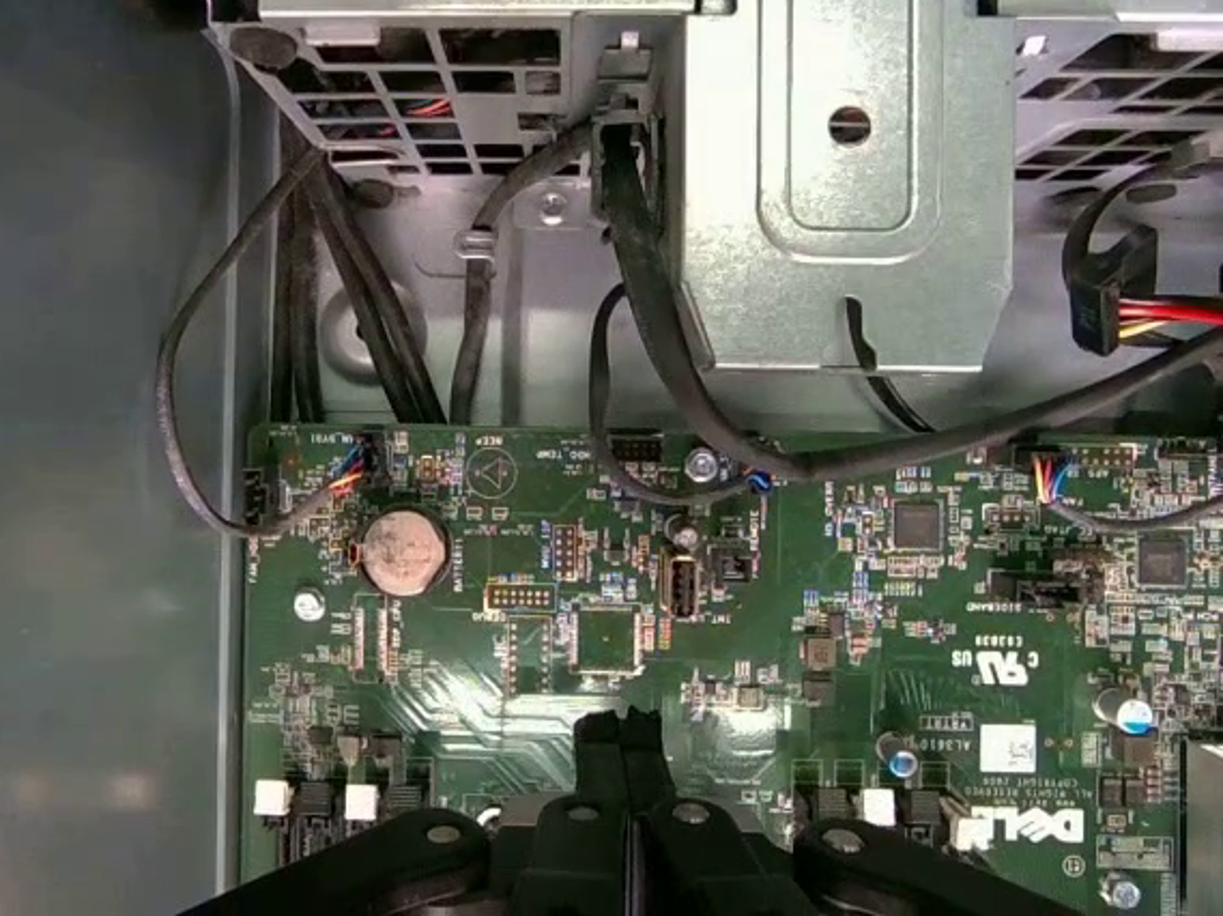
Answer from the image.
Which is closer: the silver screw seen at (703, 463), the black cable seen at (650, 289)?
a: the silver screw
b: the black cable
b
